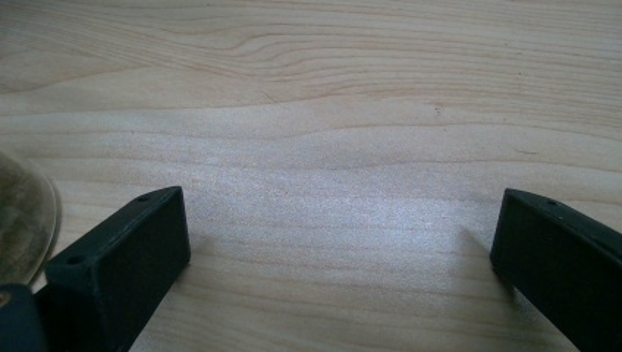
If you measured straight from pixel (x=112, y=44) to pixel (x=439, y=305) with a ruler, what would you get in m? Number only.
0.161

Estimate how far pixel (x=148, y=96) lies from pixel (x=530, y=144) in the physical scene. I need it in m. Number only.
0.143

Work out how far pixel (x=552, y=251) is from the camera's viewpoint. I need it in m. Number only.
0.065

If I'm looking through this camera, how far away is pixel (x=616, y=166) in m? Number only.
0.109

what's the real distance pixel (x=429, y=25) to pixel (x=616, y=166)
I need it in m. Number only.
0.089

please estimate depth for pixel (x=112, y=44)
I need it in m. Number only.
0.137

